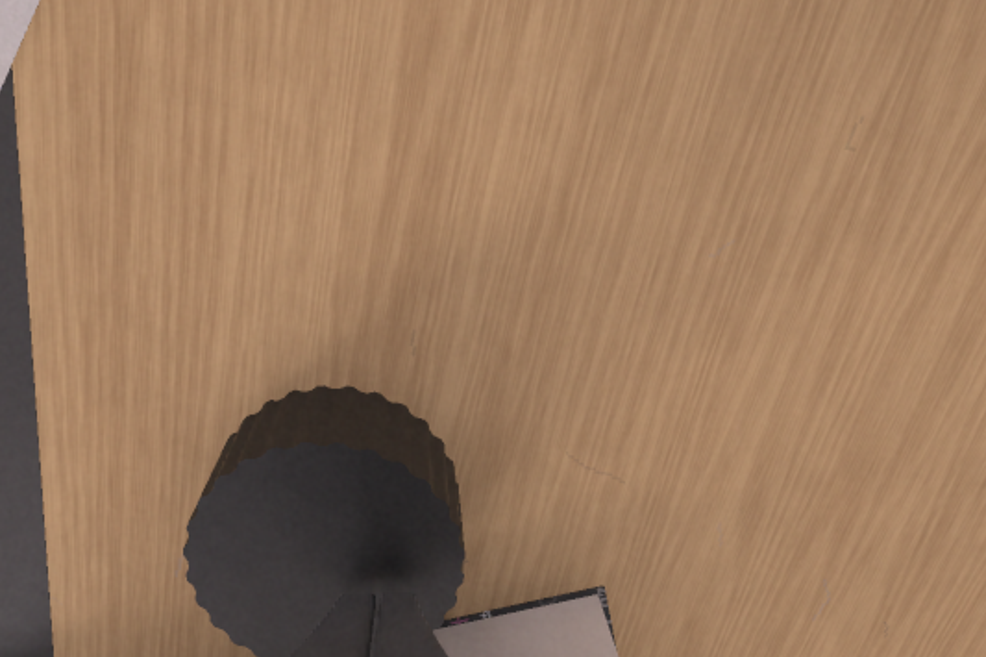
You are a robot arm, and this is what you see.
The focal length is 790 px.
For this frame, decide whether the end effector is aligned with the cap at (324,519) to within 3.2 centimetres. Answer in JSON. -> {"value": true}
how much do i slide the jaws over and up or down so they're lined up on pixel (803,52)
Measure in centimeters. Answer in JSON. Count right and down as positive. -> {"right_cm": 7.9, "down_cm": -9.9}
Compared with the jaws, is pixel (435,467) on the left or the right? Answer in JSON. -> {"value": "right"}
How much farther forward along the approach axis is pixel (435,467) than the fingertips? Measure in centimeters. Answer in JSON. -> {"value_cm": 1.5}
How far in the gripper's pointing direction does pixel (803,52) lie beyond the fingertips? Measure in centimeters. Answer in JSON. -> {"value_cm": 2.9}
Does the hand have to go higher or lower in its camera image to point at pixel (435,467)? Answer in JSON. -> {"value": "up"}
